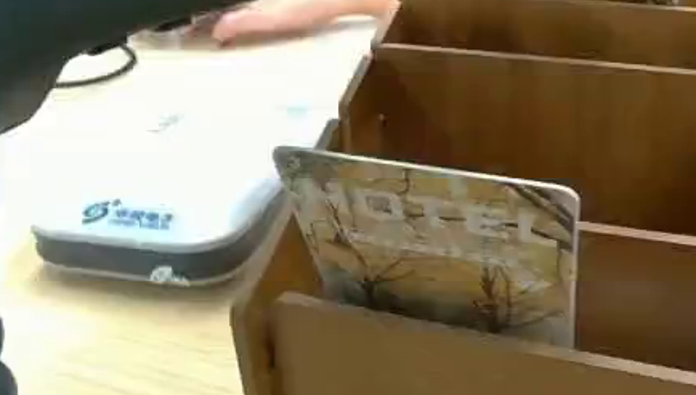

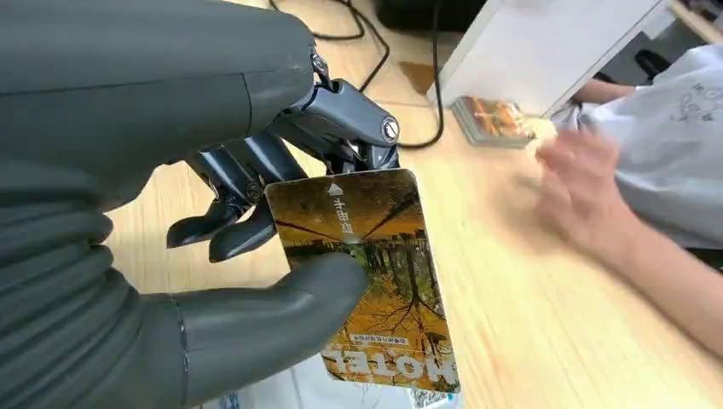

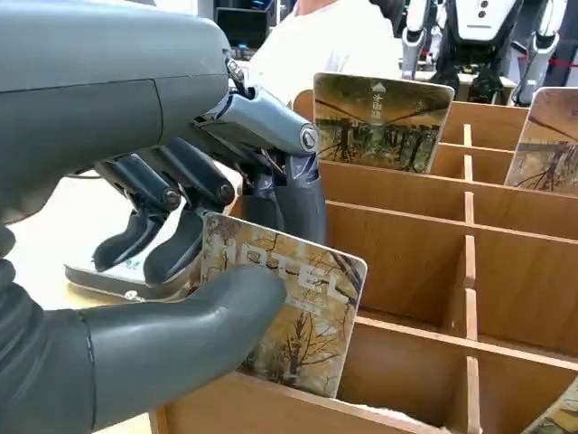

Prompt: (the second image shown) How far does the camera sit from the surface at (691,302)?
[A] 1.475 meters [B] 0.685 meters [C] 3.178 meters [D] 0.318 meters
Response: D

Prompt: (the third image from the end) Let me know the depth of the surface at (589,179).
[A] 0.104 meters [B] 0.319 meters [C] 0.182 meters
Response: C

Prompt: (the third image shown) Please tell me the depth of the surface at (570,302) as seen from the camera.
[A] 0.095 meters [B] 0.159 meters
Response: B

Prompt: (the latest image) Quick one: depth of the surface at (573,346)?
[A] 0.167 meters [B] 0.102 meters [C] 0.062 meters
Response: A

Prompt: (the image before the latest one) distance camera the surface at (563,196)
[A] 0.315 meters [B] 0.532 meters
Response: A

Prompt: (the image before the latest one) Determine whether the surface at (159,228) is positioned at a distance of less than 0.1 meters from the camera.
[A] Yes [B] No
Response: B

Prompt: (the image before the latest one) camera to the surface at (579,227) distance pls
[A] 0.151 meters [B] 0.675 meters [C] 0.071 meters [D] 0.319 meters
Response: D

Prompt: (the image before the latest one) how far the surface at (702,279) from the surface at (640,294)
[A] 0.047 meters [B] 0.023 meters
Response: A

